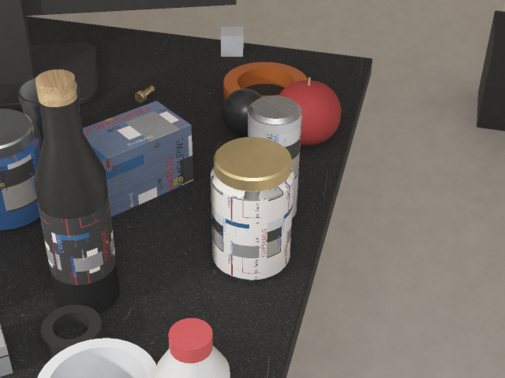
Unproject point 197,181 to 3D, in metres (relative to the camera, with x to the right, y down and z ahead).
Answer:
(-0.062, -0.009, 0.905)

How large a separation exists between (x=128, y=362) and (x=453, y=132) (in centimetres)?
208.8

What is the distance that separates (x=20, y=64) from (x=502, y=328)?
1307 mm

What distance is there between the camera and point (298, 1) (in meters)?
3.401

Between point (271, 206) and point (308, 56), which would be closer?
point (271, 206)

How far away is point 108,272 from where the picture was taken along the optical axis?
0.719 m

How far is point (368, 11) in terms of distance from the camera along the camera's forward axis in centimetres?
333.0

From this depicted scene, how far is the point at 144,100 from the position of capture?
1043 millimetres

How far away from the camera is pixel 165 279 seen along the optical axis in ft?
2.535

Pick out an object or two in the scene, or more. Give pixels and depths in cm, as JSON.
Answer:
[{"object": "bolt", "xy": [144, 94], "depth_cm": 103.9}, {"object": "jar", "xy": [252, 208], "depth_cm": 71.4}]

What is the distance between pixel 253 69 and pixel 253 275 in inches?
15.68

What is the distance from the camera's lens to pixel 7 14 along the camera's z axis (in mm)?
1008

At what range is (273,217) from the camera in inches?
28.62

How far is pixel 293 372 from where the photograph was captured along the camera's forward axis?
175.2cm

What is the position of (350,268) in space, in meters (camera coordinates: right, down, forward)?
(0.251, 0.205, 2.030)

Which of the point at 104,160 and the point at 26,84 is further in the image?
the point at 26,84

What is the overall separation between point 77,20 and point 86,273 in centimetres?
269.6

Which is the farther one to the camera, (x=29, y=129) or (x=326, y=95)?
(x=326, y=95)
